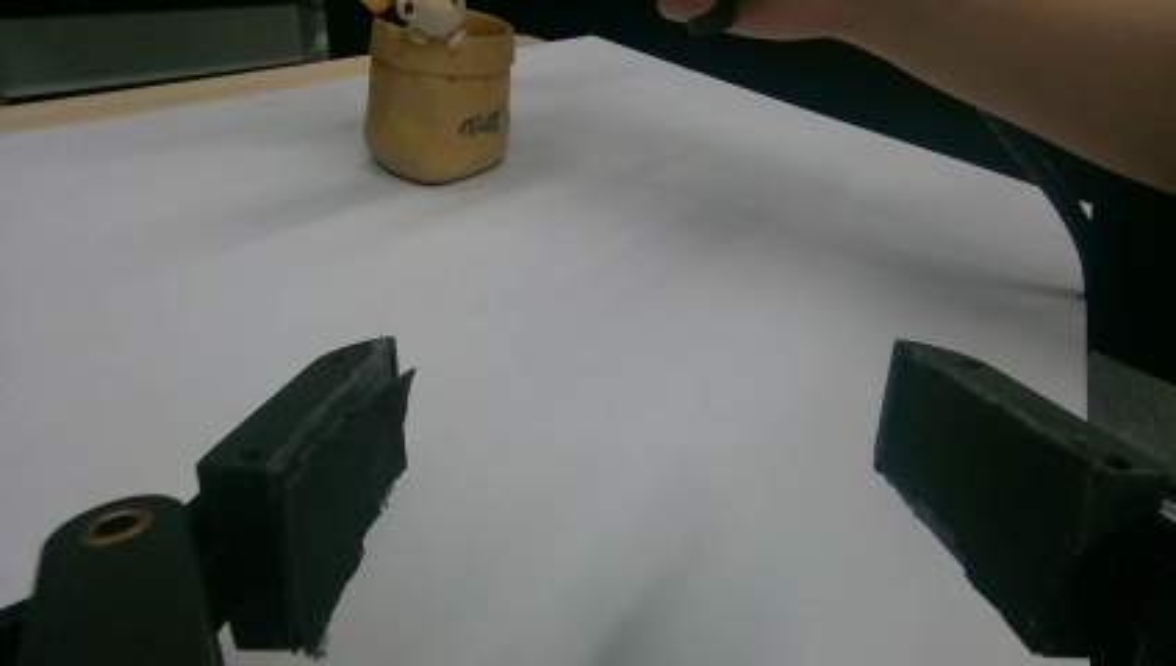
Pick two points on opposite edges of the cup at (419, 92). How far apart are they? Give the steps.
True span ≈ 7.4 cm
Opposite edges: (370, 92), (508, 92)
Span in pixels = 508 - 370 = 138 px
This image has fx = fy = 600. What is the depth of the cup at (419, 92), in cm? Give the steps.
Distance = focal length * true span / span in pixels = 600 * 7.4 / 138 = 32.2 cm
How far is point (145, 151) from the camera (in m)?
0.320
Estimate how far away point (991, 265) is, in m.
0.380
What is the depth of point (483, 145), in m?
0.344
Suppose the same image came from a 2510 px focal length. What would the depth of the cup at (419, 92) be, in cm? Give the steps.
Distance = focal length * true span / span in pixels = 2510 * 7.4 / 138 = 134.6 cm
